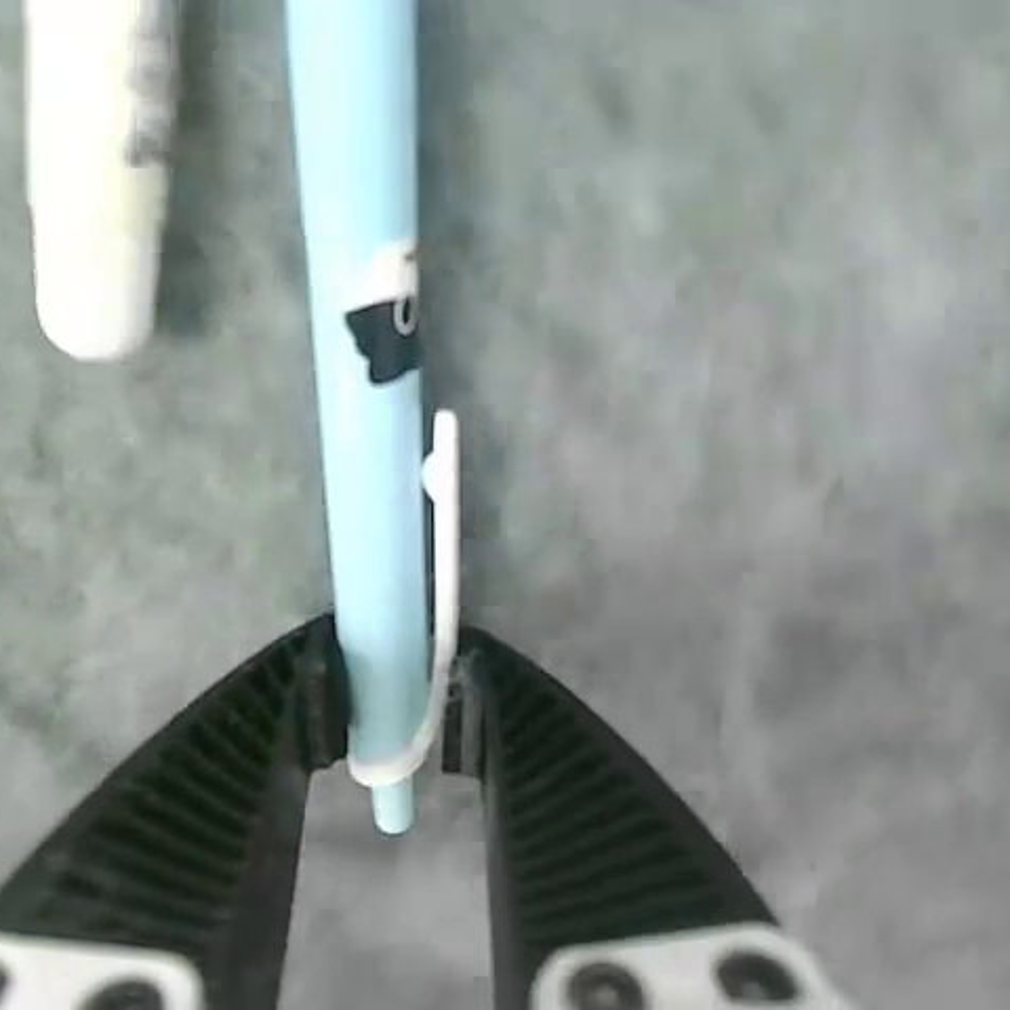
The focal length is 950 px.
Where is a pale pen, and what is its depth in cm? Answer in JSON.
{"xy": [99, 192], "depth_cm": 9.2}
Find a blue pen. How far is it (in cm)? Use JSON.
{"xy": [365, 314], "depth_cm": 9.1}
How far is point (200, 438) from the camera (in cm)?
11.2
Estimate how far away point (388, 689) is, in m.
0.115
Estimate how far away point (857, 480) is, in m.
0.109
